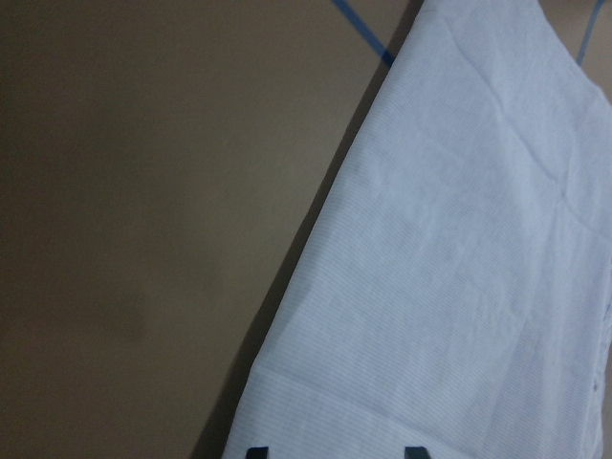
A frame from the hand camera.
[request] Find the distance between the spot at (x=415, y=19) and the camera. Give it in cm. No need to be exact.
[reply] 33 centimetres or so.
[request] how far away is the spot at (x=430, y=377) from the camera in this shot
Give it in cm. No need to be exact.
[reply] It's about 30 centimetres away.
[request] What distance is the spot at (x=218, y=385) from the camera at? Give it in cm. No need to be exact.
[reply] I'd say 23 centimetres.
